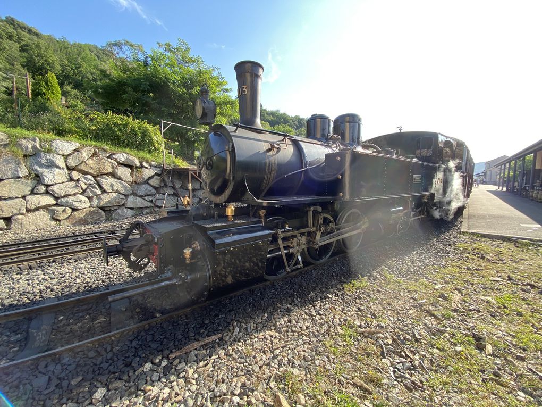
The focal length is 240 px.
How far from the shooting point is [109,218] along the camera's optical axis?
29.0 feet

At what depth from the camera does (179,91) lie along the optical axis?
44.4ft

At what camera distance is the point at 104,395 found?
6.17 ft

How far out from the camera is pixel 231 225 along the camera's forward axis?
9.32 feet

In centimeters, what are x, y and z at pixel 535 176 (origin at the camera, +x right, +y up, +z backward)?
(2165, 222, -1945)

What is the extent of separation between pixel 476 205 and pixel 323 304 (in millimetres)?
15930

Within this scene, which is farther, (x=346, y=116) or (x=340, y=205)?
(x=346, y=116)

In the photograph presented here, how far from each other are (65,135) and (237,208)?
30.7 ft

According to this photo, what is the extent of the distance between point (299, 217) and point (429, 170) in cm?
482

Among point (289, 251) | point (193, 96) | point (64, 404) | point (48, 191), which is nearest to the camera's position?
point (64, 404)

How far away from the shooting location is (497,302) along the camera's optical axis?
321cm

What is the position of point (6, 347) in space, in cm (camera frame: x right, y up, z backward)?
(-268, -146, -241)

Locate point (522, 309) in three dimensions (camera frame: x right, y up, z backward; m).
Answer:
(3.20, -1.35, -3.03)

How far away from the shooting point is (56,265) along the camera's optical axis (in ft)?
14.6

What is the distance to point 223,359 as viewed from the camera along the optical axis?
2225mm

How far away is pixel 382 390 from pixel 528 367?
1.44m

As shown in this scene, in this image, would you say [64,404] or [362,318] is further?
[362,318]

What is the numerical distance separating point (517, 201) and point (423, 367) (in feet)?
70.0

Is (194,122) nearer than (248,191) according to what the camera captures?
No

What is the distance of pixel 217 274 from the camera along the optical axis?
8.59ft

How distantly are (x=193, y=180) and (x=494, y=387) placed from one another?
10.9m

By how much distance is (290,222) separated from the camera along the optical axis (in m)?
3.75

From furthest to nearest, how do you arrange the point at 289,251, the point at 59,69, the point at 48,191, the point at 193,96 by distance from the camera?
the point at 59,69 → the point at 193,96 → the point at 48,191 → the point at 289,251
